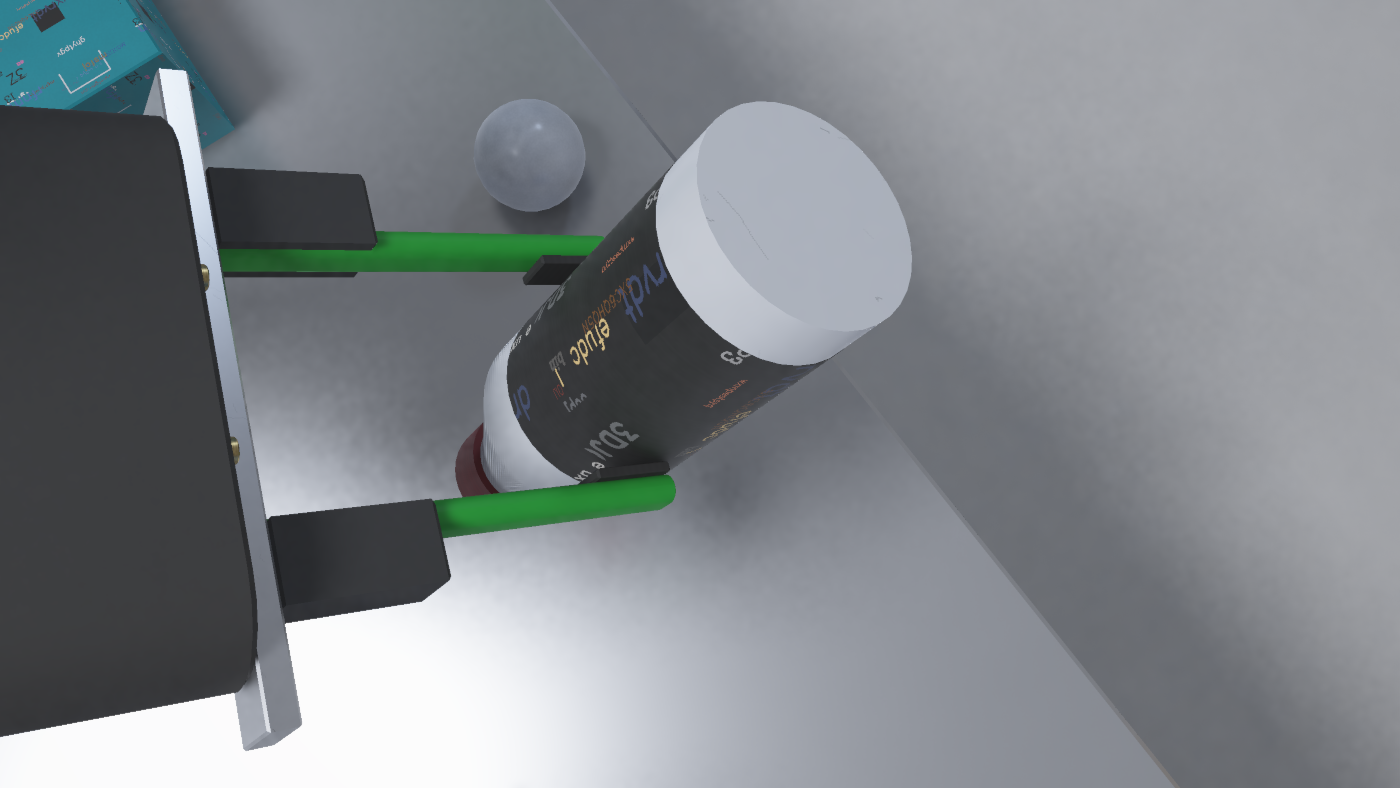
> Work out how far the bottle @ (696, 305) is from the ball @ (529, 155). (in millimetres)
251
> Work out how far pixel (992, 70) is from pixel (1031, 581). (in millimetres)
479
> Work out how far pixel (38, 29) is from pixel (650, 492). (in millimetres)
319
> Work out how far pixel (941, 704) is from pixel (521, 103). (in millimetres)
274
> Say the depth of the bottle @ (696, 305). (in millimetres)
226
